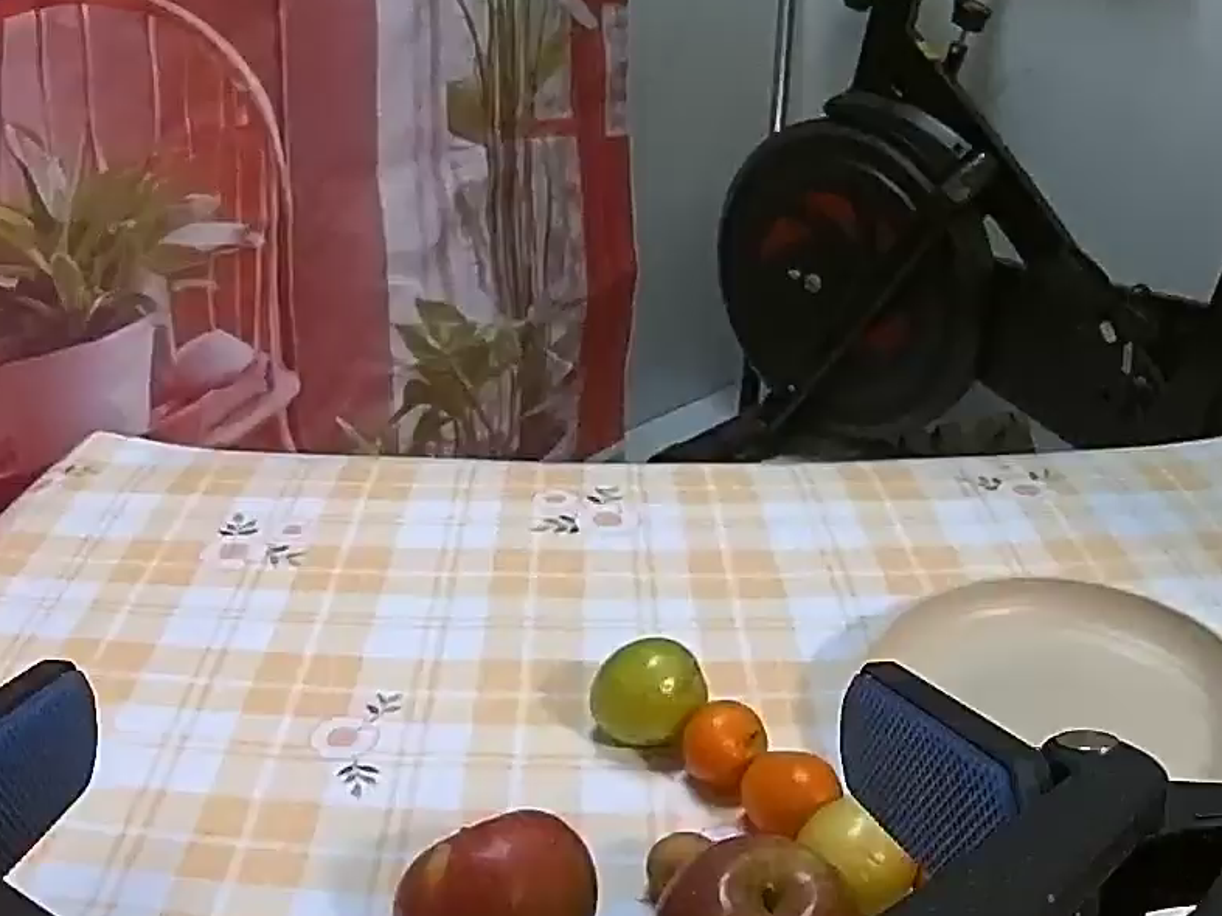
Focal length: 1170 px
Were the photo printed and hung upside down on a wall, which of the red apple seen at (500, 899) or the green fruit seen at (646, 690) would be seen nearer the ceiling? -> The red apple.
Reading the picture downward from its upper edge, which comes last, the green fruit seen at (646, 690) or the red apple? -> The red apple.
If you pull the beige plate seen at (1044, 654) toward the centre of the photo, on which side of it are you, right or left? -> Left.
